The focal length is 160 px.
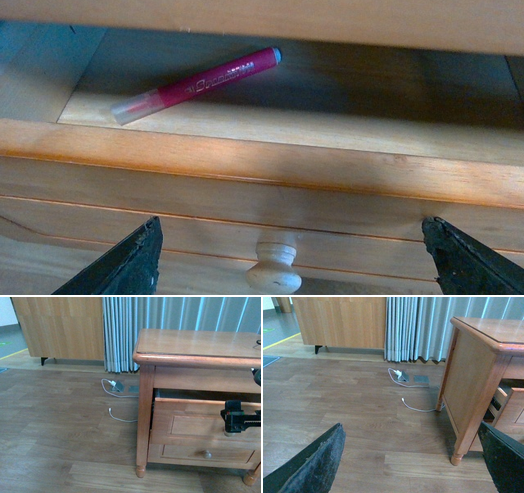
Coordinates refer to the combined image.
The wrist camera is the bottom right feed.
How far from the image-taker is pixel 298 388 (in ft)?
3.803

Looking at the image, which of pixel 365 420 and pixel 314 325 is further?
pixel 314 325

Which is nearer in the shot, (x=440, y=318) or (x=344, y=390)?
(x=344, y=390)

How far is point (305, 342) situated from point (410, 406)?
4.443ft

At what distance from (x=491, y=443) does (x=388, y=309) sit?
4.784ft

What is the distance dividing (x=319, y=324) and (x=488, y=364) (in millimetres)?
1602

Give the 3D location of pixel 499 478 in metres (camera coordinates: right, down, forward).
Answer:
(0.054, 0.041, 0.081)

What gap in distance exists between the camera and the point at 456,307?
1384mm

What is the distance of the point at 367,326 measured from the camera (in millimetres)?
1540

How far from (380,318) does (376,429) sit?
3.561ft

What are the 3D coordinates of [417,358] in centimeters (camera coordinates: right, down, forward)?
(25.7, -40.5, 171.9)

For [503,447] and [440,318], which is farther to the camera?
[440,318]

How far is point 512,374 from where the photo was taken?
0.423m

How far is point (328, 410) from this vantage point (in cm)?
97.8

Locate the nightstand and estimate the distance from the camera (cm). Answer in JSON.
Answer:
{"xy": [475, 379], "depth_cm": 50.4}

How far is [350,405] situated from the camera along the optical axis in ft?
3.355

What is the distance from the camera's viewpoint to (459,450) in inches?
24.40

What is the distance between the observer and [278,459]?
0.691 meters
